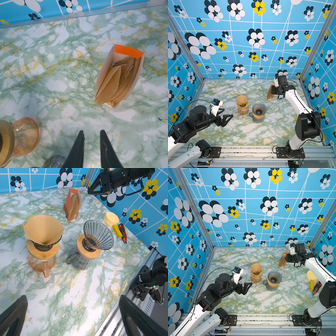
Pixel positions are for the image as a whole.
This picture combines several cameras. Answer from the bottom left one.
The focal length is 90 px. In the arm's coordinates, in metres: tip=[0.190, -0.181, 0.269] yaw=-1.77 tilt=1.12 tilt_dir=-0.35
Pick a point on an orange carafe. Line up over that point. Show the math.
Orange carafe: pixel (41, 262)
Going straight down, the gripper lands at: (46, 313)
Error right in the image ≈ -0.041 m
Error up in the image ≈ 0.123 m
Image right, in the arm's axes = (cos(yaw), sin(yaw)) = (cos(-1.77), sin(-1.77)) = (-0.198, -0.980)
Image up, in the arm's axes = (-sin(yaw), cos(yaw)) = (0.980, -0.198)
Move = error right × image right + error up × image up = -0.041 × (-0.198, -0.980) + 0.123 × (0.980, -0.198) = (0.129, 0.016) m
New position = tip + move = (0.190, -0.181) + (0.129, 0.016) = (0.319, -0.165) m
Length of the move = √(0.129² + 0.016²) = 0.130 m
Already lined up (within 0.02 m)? 0.130 ≥ 0.02, so no
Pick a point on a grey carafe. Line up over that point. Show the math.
Grey carafe: pixel (79, 262)
Going straight down, the gripper lands at: (46, 313)
Error right in the image ≈ 0.097 m
Error up in the image ≈ 0.152 m
Image right, in the arm's axes = (cos(yaw), sin(yaw)) = (cos(-1.77), sin(-1.77)) = (-0.198, -0.980)
Image up, in the arm's axes = (-sin(yaw), cos(yaw)) = (0.980, -0.198)
Move = error right × image right + error up × image up = 0.097 × (-0.198, -0.980) + 0.152 × (0.980, -0.198) = (0.130, -0.125) m
New position = tip + move = (0.190, -0.181) + (0.130, -0.125) = (0.320, -0.306) m
Length of the move = √(0.130² + (-0.125)²) = 0.180 m
Already lined up (within 0.02 m)? 0.180 ≥ 0.02, so no
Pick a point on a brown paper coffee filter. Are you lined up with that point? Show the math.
Brown paper coffee filter: pixel (43, 229)
Going straight down, the gripper lands at: (46, 313)
Error right in the image ≈ -0.053 m
Error up in the image ≈ 0.194 m
Image right, in the arm's axes = (cos(yaw), sin(yaw)) = (cos(-1.77), sin(-1.77)) = (-0.198, -0.980)
Image up, in the arm's axes = (-sin(yaw), cos(yaw)) = (0.980, -0.198)
Move = error right × image right + error up × image up = -0.053 × (-0.198, -0.980) + 0.194 × (0.980, -0.198) = (0.201, 0.014) m
New position = tip + move = (0.190, -0.181) + (0.201, 0.014) = (0.391, -0.167) m
Length of the move = √(0.201² + 0.014²) = 0.201 m
Lined up (within 0.02 m)? 0.201 ≥ 0.02, so no
